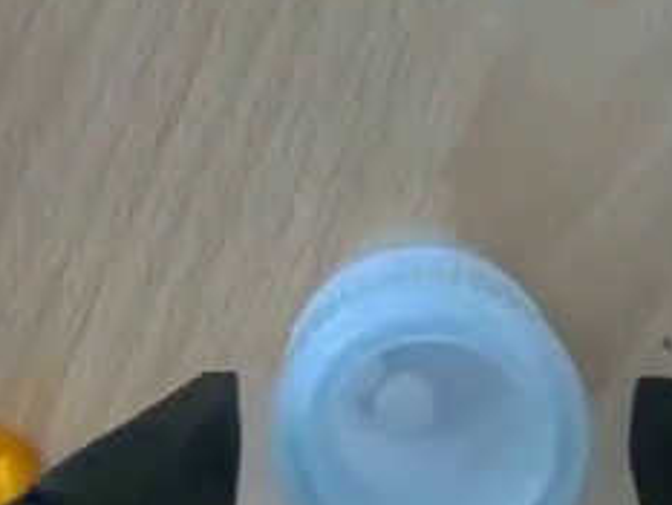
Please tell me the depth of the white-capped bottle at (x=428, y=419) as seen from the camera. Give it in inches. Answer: 3.5
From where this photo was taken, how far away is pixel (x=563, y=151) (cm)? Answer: 14.6
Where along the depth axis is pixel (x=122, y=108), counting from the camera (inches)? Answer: 5.9
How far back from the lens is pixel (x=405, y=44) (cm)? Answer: 14.6
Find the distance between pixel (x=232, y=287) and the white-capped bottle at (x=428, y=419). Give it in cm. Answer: 7.0
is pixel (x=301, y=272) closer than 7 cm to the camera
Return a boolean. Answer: false
